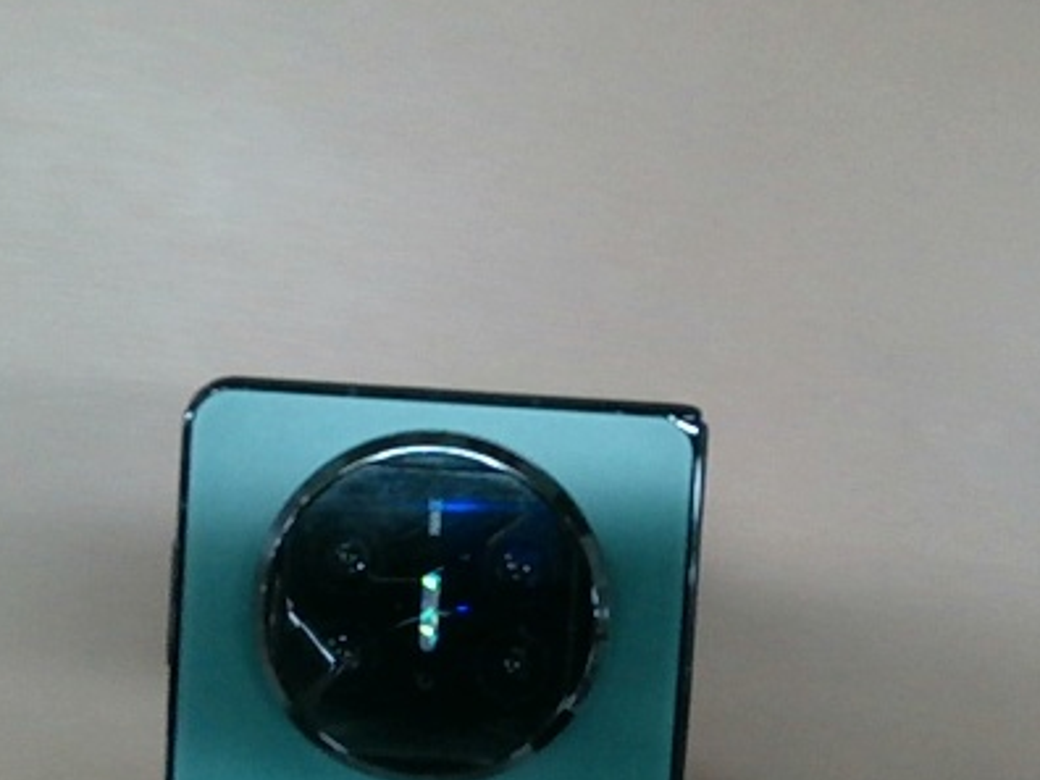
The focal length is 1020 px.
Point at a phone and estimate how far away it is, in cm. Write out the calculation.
Position in the image: (434, 600)
Endpoints: (168, 737), (682, 768)
Span in the image = √((682 - 168)² + (768 - 737)²) = 515 px
Physical span ≈ 6.8 cm
Distance = focal length × physical span / span in the image = 1020 × 6.8 / 515 = 13.5 cm
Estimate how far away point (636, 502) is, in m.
0.134
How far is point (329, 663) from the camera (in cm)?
13.0
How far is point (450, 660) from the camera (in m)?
0.130
